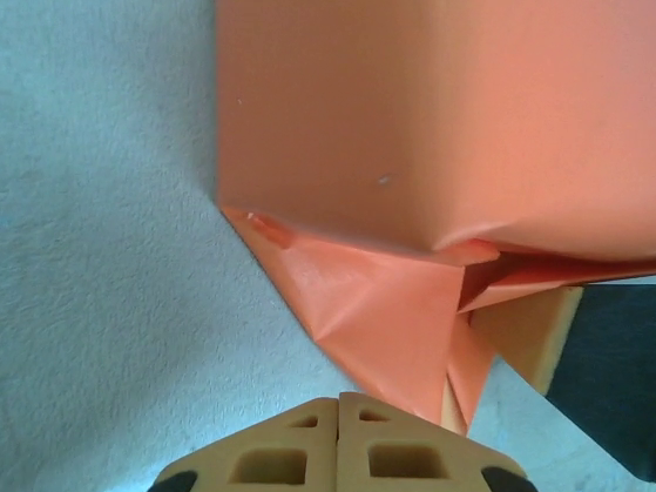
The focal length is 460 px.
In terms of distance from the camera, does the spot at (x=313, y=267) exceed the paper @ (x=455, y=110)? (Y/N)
Y
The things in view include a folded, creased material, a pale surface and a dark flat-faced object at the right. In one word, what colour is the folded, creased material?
Orange
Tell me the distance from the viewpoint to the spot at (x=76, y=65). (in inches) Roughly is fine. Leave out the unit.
4
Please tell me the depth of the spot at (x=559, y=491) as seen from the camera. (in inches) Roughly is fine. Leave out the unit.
8
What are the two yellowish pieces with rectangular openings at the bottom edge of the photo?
Gripper fingers
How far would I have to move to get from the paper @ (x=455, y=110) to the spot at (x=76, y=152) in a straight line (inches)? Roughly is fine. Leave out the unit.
3
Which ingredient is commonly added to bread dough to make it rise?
Yeast
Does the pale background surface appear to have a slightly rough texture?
Yes, it does.
